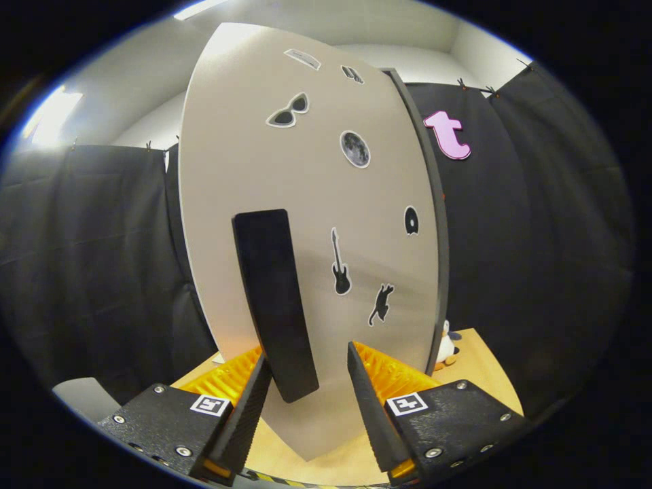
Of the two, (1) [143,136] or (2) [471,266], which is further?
(1) [143,136]

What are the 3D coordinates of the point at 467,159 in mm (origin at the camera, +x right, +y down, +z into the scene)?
(552, -378, 673)

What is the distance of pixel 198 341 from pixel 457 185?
1.470 m

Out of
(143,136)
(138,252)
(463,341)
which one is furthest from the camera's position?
(143,136)

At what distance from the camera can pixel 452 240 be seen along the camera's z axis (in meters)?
0.738

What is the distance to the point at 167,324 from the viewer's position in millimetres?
838

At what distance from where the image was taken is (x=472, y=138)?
0.646 meters

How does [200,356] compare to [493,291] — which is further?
[200,356]

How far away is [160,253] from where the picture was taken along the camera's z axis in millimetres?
909

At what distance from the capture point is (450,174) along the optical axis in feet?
2.321

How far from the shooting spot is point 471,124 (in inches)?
24.93

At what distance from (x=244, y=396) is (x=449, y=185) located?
882mm

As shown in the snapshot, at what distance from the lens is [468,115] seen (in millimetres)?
628

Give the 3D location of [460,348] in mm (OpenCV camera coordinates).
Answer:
(486, 412, 599)

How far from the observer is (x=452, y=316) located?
75.9cm

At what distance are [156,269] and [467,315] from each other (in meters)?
1.449

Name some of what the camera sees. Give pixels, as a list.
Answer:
- wooden tabletop (484, 367)
- moon (354, 149)
- shoe cabinet door (304, 190)
- black handle (275, 302)
- guitar (339, 267)
- cat (381, 303)

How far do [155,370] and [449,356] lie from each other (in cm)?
130.5
